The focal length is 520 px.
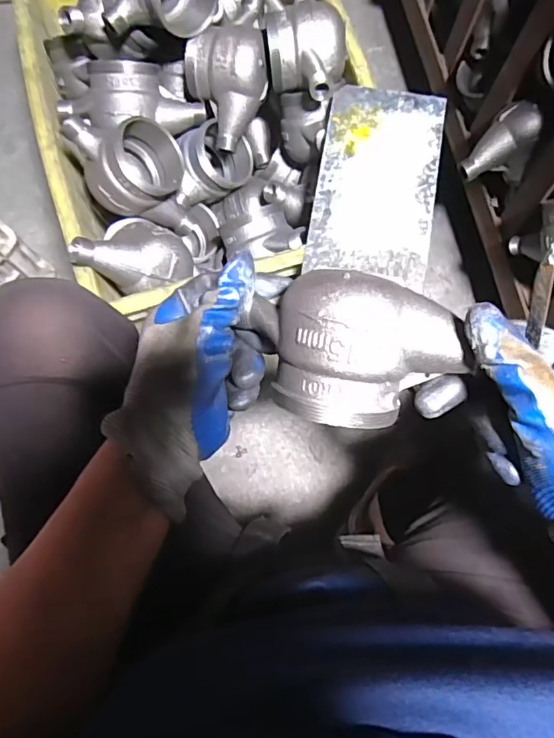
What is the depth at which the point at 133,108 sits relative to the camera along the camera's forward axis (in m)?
0.56

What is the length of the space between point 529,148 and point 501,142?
3.3 cm

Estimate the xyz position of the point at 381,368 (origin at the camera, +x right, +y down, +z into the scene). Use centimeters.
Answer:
(5.7, -0.1, 28.5)

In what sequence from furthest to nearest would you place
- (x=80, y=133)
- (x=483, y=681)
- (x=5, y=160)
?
(x=5, y=160)
(x=80, y=133)
(x=483, y=681)

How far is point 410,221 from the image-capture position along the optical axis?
525 mm

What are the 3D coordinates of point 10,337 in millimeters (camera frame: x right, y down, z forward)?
(-184, -22, 363)

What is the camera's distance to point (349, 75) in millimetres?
584

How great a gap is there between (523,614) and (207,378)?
0.26 m

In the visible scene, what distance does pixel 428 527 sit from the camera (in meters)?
0.43

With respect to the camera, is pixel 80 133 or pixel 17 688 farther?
pixel 80 133

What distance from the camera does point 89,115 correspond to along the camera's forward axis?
576 millimetres

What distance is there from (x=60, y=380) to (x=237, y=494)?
46.3 cm

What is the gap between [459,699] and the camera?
177 mm

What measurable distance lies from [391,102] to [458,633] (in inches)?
20.53

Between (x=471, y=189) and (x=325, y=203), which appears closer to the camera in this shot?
(x=325, y=203)

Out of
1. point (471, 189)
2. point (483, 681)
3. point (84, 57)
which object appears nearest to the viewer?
point (483, 681)

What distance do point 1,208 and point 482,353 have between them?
2.849 ft

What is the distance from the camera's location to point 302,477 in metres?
0.77

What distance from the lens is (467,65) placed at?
2.326 feet

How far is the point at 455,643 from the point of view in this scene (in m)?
0.21

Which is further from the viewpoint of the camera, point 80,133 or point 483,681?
point 80,133

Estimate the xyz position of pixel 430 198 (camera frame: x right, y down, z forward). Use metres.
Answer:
(0.156, -0.173, 0.531)

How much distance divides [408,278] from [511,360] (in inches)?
10.62
